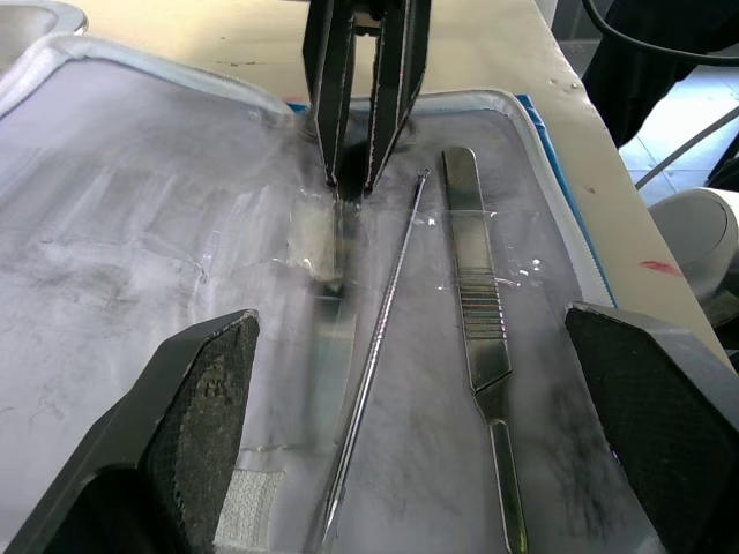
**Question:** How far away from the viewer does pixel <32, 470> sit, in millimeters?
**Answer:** roughly 78mm

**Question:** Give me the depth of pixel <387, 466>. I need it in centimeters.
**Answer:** roughly 8.4cm

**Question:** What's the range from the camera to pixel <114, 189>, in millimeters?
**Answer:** roughly 128mm

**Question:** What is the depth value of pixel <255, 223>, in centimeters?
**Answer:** roughly 12.2cm

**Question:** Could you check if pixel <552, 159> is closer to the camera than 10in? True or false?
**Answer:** true

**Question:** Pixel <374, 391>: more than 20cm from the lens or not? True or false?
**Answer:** false

